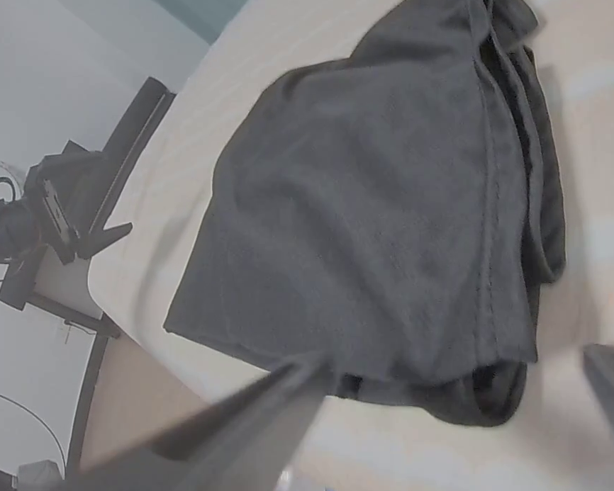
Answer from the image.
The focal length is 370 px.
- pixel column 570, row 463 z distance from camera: 8.2 cm.
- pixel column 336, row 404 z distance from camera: 16.5 cm.
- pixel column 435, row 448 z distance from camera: 12.0 cm.
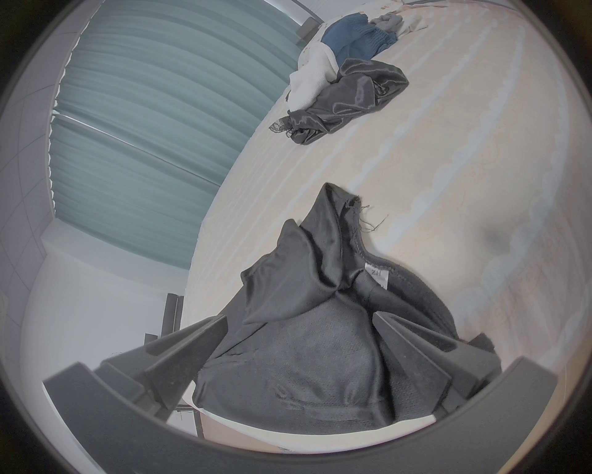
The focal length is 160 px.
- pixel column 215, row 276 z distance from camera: 46.4 cm.
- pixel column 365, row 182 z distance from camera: 15.9 cm.
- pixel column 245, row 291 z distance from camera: 22.9 cm.
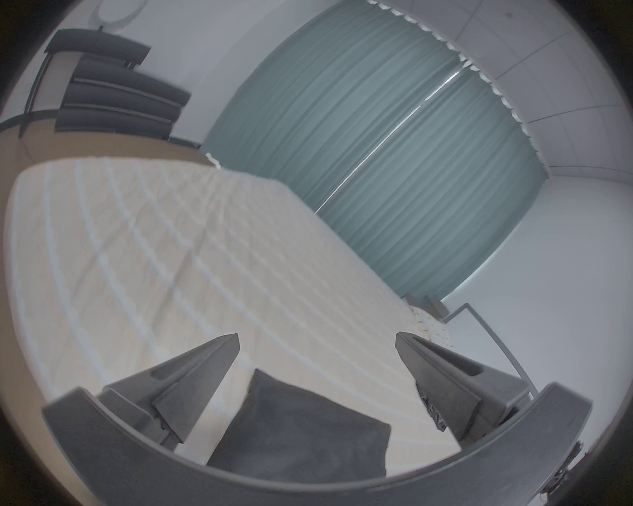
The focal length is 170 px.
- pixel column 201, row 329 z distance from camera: 20.6 cm.
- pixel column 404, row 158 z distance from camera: 134.1 cm.
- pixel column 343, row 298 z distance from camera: 60.3 cm.
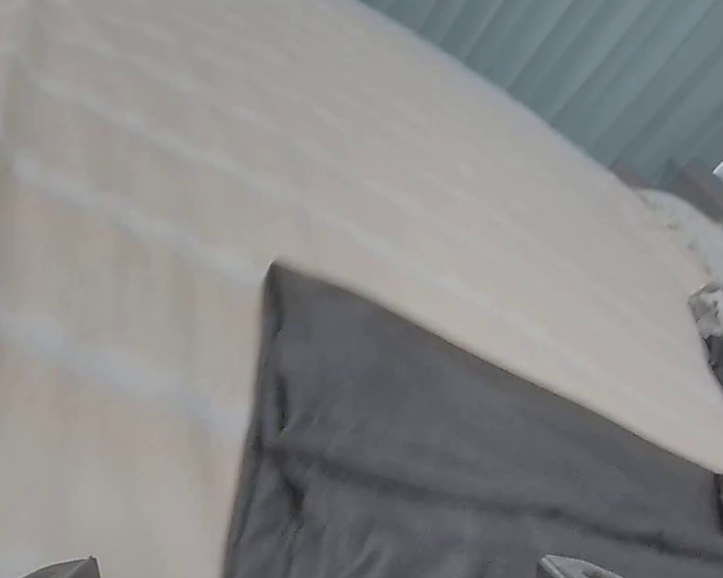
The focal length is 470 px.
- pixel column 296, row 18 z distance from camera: 61.9 cm.
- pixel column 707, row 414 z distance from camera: 47.0 cm.
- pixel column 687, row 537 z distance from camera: 24.9 cm.
